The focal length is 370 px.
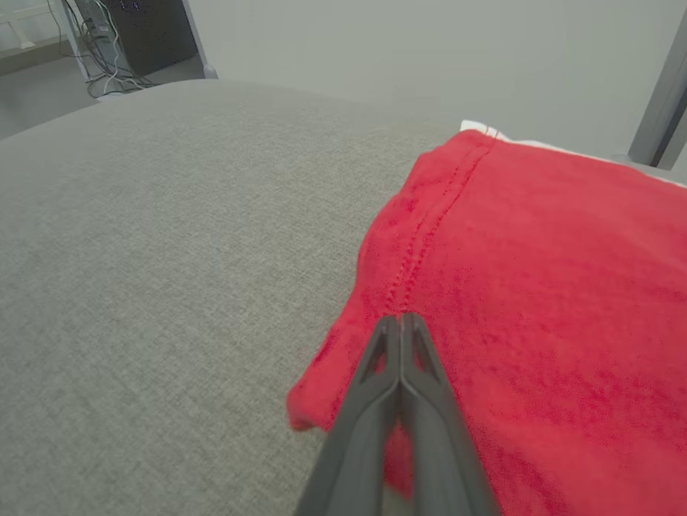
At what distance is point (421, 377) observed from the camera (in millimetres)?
73

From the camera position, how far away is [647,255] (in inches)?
3.30

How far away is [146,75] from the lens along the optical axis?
1.866 metres

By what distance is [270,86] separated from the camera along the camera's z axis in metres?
0.429

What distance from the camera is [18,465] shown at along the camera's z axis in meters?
0.123

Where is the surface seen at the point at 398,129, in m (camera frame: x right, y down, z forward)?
(0.044, -0.102, 0.299)

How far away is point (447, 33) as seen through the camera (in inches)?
22.82

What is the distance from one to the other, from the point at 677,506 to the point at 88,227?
26.9 centimetres

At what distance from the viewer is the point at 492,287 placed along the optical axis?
0.294 ft

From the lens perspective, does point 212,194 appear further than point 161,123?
No

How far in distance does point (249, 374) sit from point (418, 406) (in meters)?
0.081

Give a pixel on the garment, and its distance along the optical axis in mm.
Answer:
[622, 291], 79 mm

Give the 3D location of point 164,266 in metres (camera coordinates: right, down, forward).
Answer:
(-0.083, 0.005, 0.184)

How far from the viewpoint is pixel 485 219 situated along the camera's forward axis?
4.24 inches

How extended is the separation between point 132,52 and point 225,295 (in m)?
2.052

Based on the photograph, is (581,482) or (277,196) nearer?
(581,482)

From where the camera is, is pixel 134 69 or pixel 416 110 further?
pixel 134 69

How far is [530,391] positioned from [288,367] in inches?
3.33
